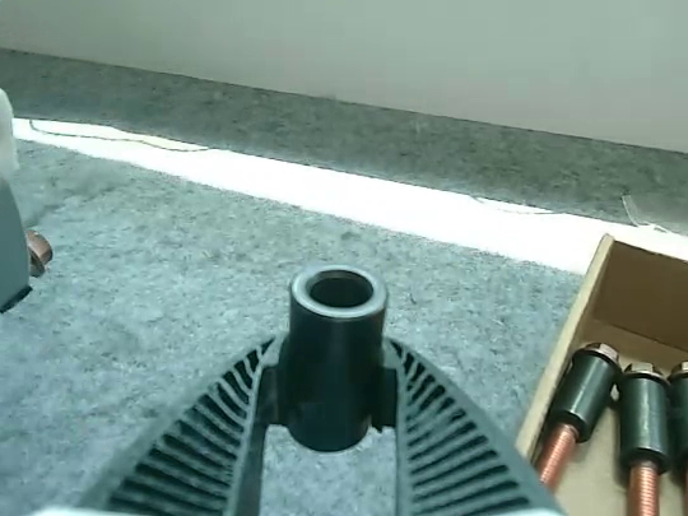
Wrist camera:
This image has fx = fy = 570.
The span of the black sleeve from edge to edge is 0.02 m.
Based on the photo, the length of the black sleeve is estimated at 0.04 m.
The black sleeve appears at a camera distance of 0.11 m.
